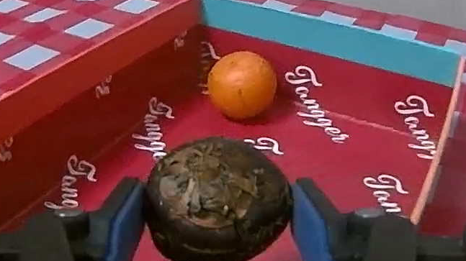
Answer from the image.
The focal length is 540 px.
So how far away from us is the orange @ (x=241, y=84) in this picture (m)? 0.289 meters
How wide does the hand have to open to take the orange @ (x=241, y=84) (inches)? 1.6 inches
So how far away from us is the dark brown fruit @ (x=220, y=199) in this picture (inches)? 4.7 inches
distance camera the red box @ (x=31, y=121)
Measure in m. 0.228 meters
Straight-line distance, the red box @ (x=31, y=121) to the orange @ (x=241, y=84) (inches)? 4.5 inches
